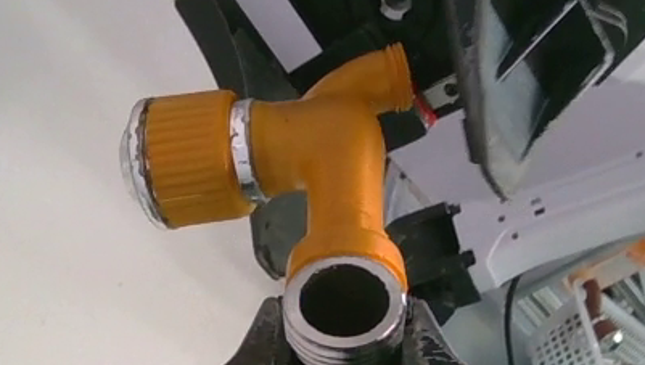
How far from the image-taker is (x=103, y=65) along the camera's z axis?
1.945 ft

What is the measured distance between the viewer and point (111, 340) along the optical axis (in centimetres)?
45.2

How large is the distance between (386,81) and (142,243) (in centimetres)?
35.2

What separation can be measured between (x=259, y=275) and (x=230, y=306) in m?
0.052

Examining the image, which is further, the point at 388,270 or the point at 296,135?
the point at 296,135

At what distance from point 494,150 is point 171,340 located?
0.356 m

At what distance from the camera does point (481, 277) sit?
0.531 m

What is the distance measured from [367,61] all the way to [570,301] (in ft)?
2.423

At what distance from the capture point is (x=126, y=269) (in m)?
0.493

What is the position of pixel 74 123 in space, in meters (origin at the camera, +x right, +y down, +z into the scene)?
(-0.186, -0.044, 0.534)

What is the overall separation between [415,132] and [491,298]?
0.665 m

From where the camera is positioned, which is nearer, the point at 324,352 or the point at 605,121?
the point at 324,352

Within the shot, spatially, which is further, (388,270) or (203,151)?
(203,151)

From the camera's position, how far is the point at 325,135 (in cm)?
19.1

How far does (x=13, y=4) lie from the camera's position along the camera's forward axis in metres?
0.555

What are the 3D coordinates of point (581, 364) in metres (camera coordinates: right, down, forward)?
(0.312, 0.218, 0.800)

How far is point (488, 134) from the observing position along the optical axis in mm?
189

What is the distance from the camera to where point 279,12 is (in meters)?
0.812

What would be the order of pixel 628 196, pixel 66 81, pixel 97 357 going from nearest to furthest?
1. pixel 97 357
2. pixel 628 196
3. pixel 66 81

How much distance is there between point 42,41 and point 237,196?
0.424 m

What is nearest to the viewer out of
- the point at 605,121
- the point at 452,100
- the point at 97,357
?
the point at 452,100

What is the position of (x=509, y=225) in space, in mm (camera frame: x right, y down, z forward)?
(146, 34, 531)

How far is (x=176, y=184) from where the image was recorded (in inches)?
7.62
